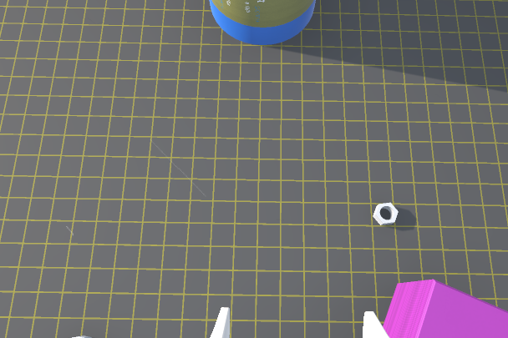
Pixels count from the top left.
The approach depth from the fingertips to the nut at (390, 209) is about 7.9 cm.
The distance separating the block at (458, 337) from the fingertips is 6.3 cm.
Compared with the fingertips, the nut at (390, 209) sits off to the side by 5.0 cm to the right.
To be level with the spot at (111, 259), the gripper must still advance 6.8 cm.
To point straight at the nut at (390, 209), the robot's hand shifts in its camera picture up.
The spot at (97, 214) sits 12.1 cm from the gripper's fingertips.
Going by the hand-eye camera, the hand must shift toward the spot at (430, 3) up.
